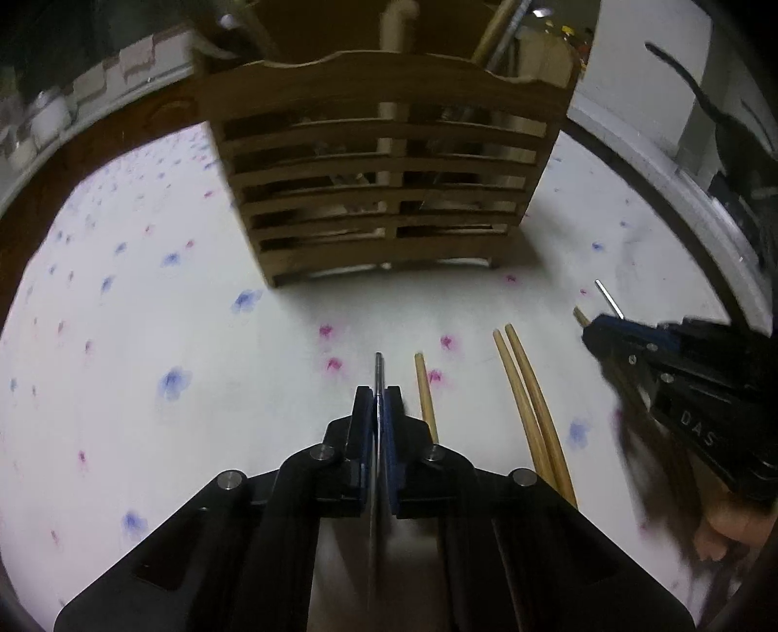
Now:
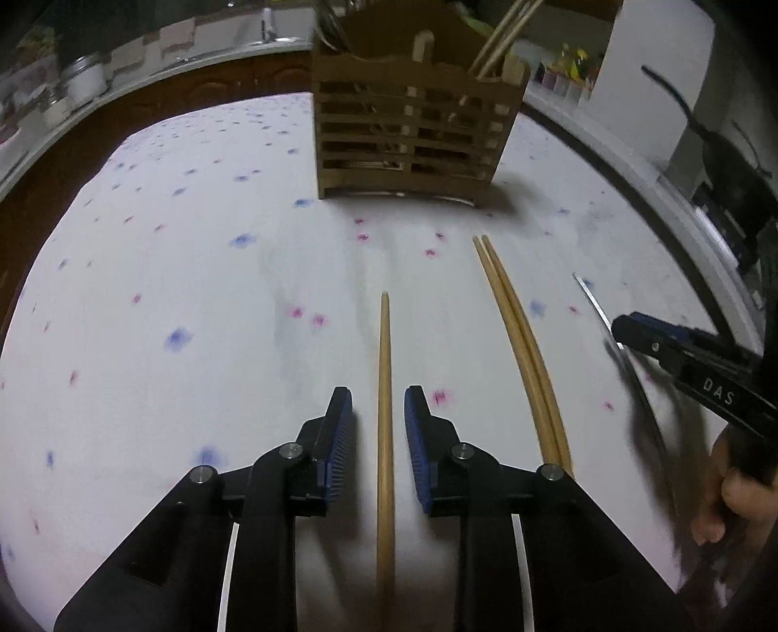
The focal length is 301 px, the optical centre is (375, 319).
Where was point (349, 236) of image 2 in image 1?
[315, 361]
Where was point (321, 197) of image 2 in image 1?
[272, 287]
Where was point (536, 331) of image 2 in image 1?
[574, 467]
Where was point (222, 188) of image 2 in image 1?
[151, 279]
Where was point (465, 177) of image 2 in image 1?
[479, 232]
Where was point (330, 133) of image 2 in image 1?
[259, 202]
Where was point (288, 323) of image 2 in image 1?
hidden
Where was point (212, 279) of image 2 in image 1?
[151, 443]
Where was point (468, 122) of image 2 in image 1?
[482, 153]
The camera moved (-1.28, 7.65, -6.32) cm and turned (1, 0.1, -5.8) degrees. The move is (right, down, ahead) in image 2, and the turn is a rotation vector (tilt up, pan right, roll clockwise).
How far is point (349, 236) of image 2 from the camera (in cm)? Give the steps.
Match in image 1: (315, 361)
Lens distortion: small
Corrected for the turn = (315, 361) rotated by (-1, -0.1, 5.8) degrees = (310, 360)
Shift in y = 360 − 236 = 124 px
Pixels from centre = 360 − 319 = 41 px
Depth = (focal length × move down − pixels from centre × move ahead) / shift = (301 × 7.65 − 41 × (-6.32)) / 124 = (2302.65 − (-259.12)) / 124 = 2561.77 / 124 = 20.7 cm
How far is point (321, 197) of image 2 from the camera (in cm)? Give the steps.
Match in image 1: (272, 287)
Lens distortion: too large to triangulate
Depth ≈ 22.3 cm
